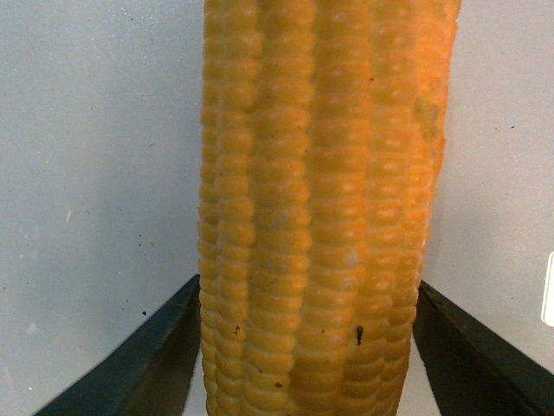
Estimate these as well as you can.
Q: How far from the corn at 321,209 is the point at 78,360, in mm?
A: 105
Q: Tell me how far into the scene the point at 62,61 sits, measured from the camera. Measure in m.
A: 0.104
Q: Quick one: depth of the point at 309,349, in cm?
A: 5.9
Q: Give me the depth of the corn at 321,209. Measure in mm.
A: 56
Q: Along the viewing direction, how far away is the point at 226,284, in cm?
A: 6.3
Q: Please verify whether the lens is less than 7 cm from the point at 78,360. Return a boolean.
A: false
